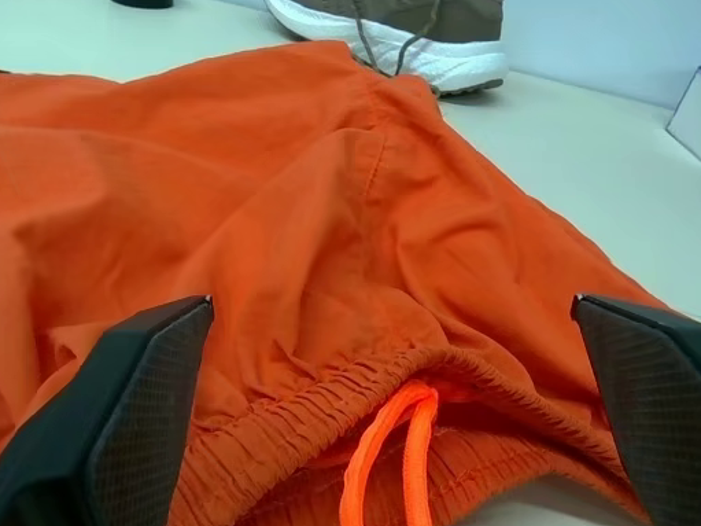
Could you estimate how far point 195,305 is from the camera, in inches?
~3.8 in
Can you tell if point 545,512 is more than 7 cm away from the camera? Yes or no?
yes
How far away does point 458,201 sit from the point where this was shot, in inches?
~8.4 in
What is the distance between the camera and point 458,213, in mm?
~205 mm
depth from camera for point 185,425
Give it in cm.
~8.8 cm
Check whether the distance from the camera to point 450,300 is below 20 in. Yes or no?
yes
